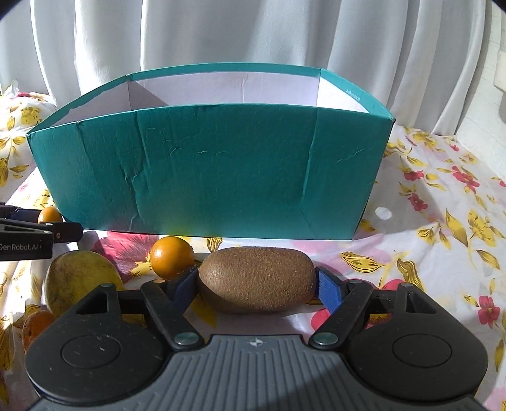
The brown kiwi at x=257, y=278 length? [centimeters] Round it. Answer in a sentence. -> The estimate for the length of the brown kiwi at x=257, y=278 is 6 centimeters.
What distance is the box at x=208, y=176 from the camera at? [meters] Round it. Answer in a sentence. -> In this image, the depth of the box at x=208, y=176 is roughly 0.14 meters.
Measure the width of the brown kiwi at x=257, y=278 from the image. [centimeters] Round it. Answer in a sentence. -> The real-world width of the brown kiwi at x=257, y=278 is close to 4 centimeters.
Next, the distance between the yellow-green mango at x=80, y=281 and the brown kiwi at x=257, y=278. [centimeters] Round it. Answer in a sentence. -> The distance of the yellow-green mango at x=80, y=281 from the brown kiwi at x=257, y=278 is about 9 centimeters.
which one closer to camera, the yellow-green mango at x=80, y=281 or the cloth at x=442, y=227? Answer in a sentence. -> Of the two, the yellow-green mango at x=80, y=281 and the cloth at x=442, y=227, the one nearest the camera is the yellow-green mango.
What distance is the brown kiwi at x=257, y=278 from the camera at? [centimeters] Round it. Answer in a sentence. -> From the lens, the brown kiwi at x=257, y=278 is about 11 centimeters away.
